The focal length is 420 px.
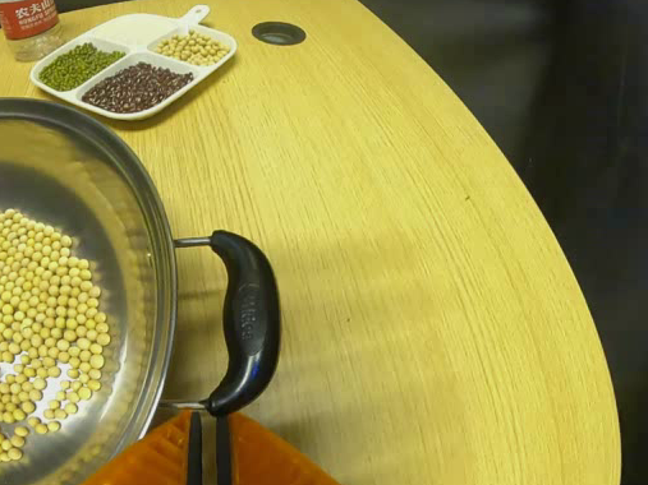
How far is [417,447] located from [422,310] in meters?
0.083

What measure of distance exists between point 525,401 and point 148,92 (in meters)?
0.348

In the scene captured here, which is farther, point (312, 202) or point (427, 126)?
point (427, 126)

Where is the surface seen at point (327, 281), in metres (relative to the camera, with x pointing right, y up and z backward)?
(0.003, -0.024, -0.222)

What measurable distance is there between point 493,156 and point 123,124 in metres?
0.290

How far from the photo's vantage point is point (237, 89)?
30.2cm

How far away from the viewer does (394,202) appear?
26.1 centimetres

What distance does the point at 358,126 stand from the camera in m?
0.296

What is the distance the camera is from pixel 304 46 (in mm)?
356

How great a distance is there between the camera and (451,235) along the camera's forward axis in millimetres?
254

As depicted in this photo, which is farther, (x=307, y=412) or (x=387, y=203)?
(x=387, y=203)

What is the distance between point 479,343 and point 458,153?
16.1 centimetres

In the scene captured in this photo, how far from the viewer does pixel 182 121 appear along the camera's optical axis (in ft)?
0.897

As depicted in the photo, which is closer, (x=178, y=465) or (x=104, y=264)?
(x=178, y=465)

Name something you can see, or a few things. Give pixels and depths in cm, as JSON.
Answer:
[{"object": "bench", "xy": [403, 252], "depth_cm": 24.1}]

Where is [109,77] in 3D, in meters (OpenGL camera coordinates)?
(-0.165, 0.158, -0.275)

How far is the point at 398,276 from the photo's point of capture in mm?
231

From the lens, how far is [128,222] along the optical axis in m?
0.169
